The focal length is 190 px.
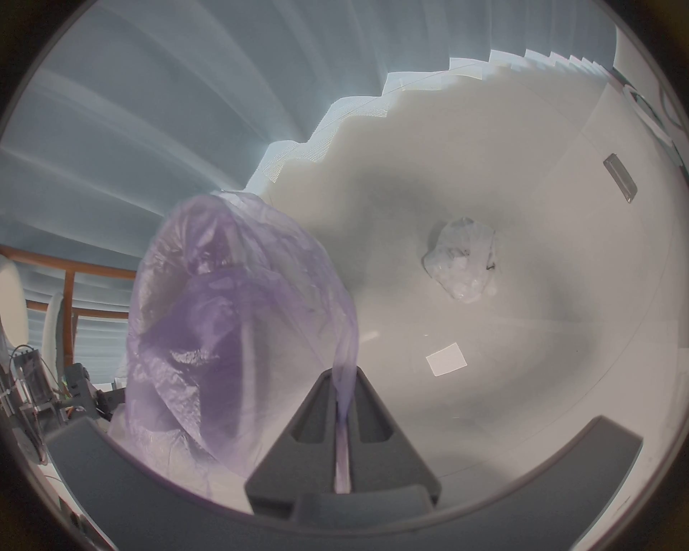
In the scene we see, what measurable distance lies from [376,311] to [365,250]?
106 mm

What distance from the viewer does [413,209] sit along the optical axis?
0.29 m

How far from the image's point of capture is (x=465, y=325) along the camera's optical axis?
0.24 meters

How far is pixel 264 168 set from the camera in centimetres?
44.7

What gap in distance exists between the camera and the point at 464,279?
0.21 m

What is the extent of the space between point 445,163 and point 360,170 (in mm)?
167

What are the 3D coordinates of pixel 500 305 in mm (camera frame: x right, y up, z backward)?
(232, -44, -221)

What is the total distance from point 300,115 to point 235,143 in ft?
0.56

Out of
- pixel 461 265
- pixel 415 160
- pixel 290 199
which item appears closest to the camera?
pixel 461 265

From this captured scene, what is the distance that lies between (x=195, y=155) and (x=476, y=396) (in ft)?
2.21

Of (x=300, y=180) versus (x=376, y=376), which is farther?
(x=300, y=180)

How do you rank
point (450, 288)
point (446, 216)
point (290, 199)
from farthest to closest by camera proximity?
point (290, 199) → point (446, 216) → point (450, 288)

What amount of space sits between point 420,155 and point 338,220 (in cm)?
20.7

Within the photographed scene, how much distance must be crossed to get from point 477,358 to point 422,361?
8.5 centimetres

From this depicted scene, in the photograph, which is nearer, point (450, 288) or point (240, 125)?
point (450, 288)

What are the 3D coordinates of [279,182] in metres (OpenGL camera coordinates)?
(-0.162, 0.233, -0.424)

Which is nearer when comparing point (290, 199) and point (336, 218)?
point (336, 218)

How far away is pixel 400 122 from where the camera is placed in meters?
0.33

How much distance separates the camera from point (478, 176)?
0.26 m

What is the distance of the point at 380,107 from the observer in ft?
1.18

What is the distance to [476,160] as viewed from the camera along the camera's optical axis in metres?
0.26

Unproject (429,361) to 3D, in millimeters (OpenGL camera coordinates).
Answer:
(128, -130, -248)

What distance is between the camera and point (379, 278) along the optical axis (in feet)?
0.98
